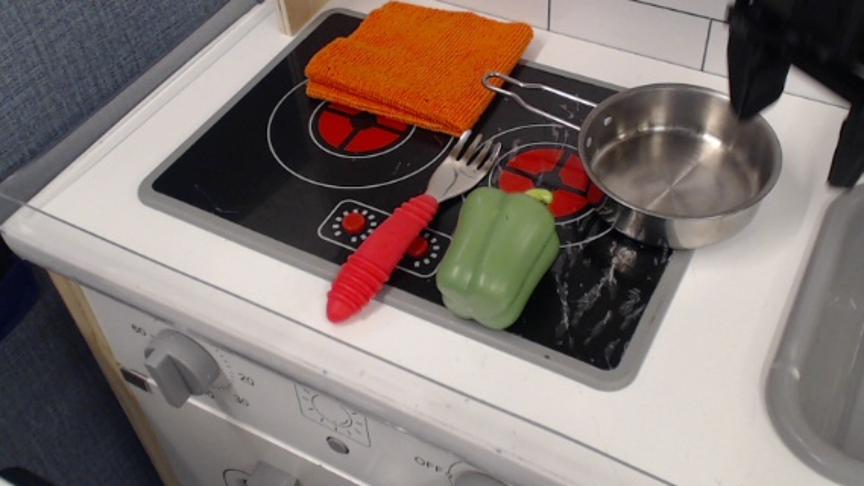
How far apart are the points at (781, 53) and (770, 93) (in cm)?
3.8
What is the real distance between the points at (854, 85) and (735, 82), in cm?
5.8
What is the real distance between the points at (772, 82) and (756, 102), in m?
0.011
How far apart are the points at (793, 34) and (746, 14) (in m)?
0.021
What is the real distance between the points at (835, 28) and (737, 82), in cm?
6.6
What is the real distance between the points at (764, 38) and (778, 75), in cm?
3.4
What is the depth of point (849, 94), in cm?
37.1
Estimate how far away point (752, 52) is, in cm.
39.3
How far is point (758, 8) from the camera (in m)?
0.391
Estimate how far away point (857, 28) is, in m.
0.346
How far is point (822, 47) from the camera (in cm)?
35.9
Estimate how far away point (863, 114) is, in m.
0.356
